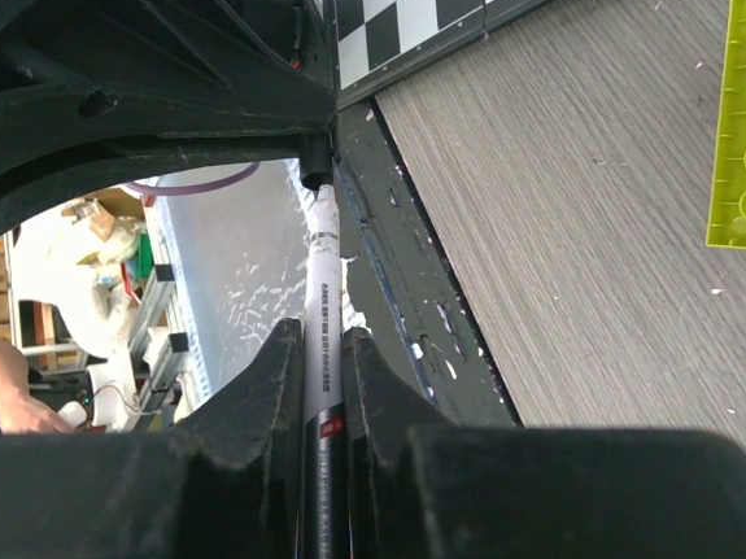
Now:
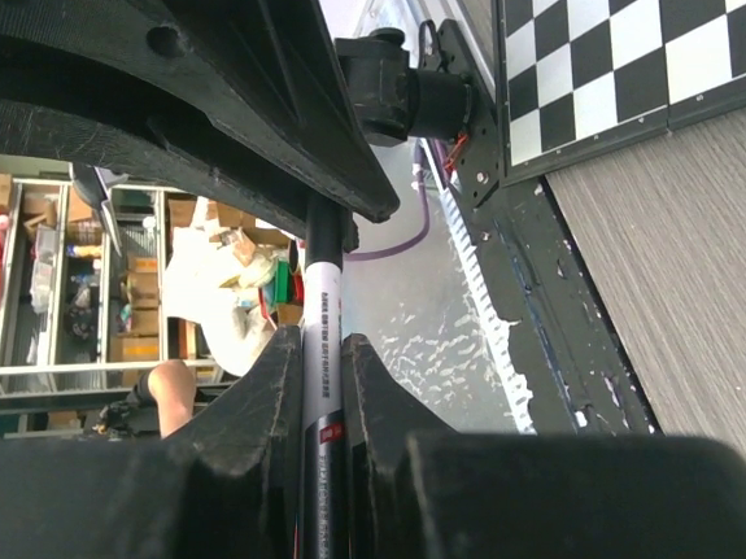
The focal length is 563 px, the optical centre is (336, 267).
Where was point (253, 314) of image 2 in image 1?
[117, 291]
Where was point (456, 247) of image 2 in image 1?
[294, 186]
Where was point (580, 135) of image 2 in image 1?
[404, 48]
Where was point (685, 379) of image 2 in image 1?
[509, 295]
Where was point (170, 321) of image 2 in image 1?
[22, 304]
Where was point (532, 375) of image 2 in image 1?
[370, 312]
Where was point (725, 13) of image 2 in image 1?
out of view
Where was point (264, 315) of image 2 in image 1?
[127, 292]
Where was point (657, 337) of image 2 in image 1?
[483, 256]
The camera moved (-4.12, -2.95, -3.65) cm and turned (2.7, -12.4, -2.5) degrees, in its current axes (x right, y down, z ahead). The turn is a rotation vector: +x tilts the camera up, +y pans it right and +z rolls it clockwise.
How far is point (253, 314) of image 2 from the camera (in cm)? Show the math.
Match in image 1: (117, 291)
Lens distortion: small
Without the rotation = (117, 291) rotated by (-2.7, 12.4, 2.5) degrees = (247, 309)
Shift in x = 247 - 253 = -6 px, too small to triangulate
Depth: about 341.8 cm
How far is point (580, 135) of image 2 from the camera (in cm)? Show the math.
Match in image 1: (404, 48)
Lens distortion: small
Without the rotation = (404, 48) rotated by (-2.7, 12.4, 2.5) degrees = (540, 73)
Shift in y = 73 - 135 = -62 px
Pixels from centre = 73 - 267 = -194 px
Depth = (focal length * move down - pixels from centre * move ahead) / shift = (563 * (-2.95) - (-194) * (-3.65)) / (-62) = (-1660.85 - 708.1) / (-62) = -2368.95 / (-62) = 38.2 cm
